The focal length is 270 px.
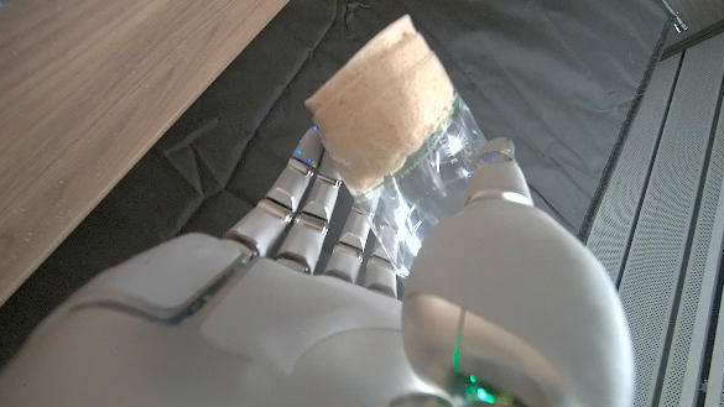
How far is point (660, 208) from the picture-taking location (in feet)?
4.188

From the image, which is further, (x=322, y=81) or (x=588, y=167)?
(x=588, y=167)

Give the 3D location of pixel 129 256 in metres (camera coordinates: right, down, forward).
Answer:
(-0.348, 0.074, 0.420)

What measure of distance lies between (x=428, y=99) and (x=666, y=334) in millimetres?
1534

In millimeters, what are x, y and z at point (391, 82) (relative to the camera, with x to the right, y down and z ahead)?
(11, -41, 101)

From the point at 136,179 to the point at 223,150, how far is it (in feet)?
0.417

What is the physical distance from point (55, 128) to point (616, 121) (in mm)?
1151

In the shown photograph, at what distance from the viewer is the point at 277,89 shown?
502mm

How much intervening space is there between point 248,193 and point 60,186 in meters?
0.214

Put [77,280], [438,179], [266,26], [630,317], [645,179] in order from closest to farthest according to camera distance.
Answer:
[438,179] < [77,280] < [266,26] < [630,317] < [645,179]

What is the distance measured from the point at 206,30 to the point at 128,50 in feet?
0.366

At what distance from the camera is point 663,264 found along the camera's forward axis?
3.740 ft

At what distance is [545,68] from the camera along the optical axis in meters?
0.715

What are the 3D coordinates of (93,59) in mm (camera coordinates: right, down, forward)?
(-240, -118, 256)

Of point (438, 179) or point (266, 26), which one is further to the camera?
point (266, 26)

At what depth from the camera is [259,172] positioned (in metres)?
0.483

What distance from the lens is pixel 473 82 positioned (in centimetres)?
64.2

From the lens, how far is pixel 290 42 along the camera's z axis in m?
0.516

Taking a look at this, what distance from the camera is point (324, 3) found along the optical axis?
0.542 meters

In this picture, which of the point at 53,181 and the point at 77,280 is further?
the point at 77,280

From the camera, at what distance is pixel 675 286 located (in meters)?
1.069

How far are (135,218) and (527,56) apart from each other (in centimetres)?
89.4

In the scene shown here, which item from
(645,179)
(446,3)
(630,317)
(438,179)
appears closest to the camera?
(438,179)
